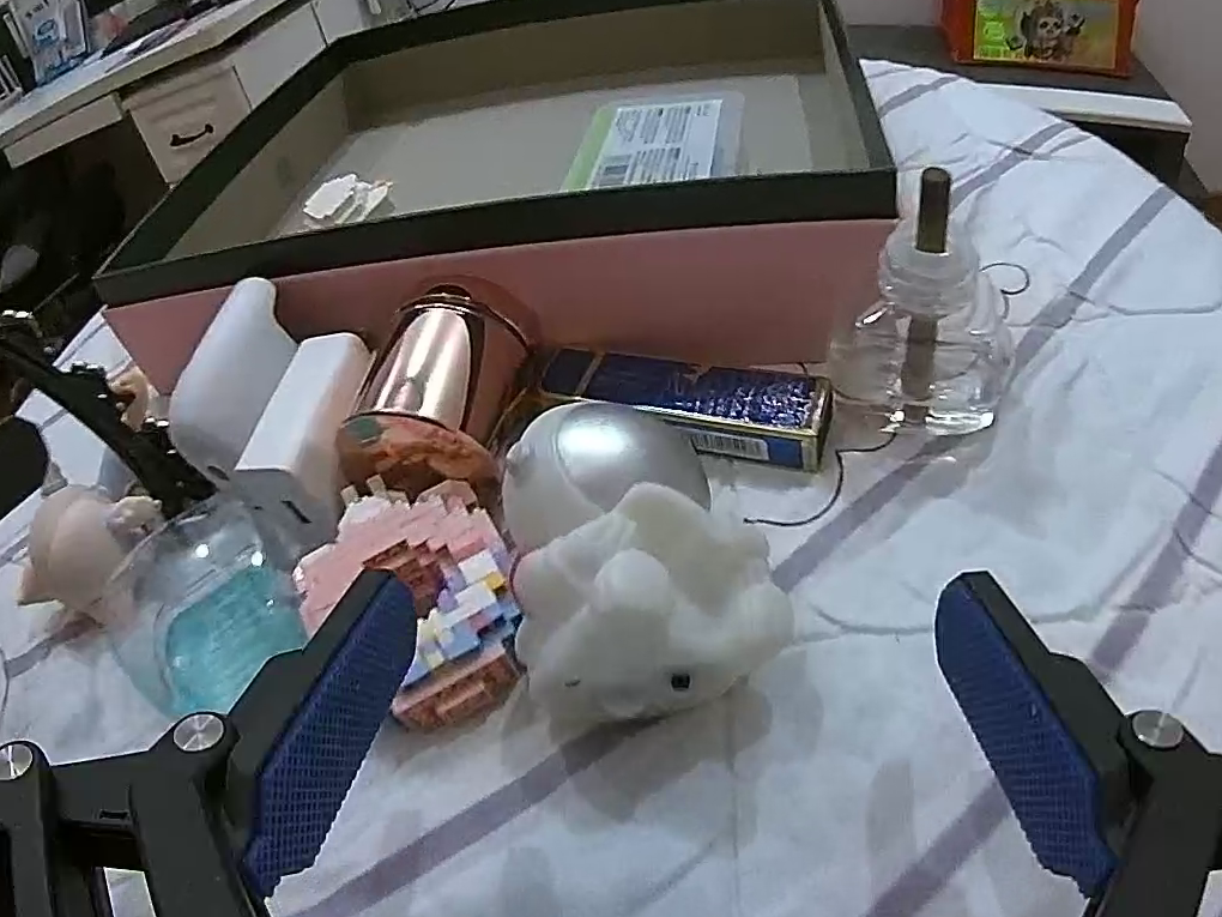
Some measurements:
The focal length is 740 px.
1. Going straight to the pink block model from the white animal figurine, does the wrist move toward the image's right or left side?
left
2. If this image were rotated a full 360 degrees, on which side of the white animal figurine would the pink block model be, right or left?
left
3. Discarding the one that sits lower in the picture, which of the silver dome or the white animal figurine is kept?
the silver dome
